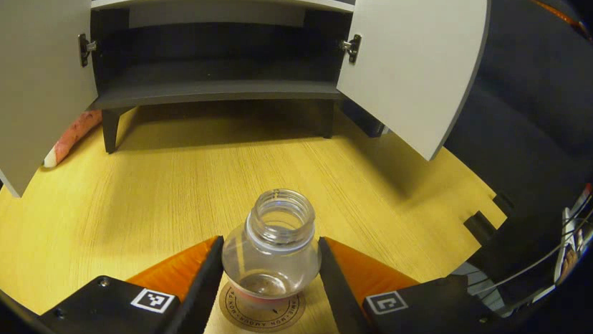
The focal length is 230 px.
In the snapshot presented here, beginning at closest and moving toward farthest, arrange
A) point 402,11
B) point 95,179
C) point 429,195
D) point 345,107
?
point 402,11 < point 95,179 < point 429,195 < point 345,107

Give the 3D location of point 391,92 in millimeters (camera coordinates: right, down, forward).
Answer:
(139, -116, 293)

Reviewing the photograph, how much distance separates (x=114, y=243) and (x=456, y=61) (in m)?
0.497

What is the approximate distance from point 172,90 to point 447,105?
1.360 ft

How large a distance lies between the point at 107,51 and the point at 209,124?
30.3 cm

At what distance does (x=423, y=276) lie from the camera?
0.256 m

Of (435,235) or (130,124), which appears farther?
(130,124)

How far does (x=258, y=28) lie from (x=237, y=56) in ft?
0.366

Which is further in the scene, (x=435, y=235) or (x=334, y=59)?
(x=334, y=59)

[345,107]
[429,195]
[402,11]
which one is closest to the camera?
[402,11]

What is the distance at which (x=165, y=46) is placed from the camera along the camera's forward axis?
460mm

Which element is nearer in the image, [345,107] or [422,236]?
[422,236]

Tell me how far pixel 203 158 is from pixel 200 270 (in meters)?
0.324

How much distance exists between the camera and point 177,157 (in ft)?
1.265

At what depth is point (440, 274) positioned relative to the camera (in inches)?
10.14

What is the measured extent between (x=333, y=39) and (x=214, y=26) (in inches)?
12.85

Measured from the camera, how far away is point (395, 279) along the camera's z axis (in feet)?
0.324

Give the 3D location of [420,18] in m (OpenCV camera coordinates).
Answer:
(0.172, -0.210, 0.206)

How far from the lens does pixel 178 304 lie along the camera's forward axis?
0.070 m

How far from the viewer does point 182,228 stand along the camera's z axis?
27.4 cm

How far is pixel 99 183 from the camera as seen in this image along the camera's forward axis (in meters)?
0.292

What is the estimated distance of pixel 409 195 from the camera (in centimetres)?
38.7

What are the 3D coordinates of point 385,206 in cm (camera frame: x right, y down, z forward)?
(14.9, 7.7, 35.8)
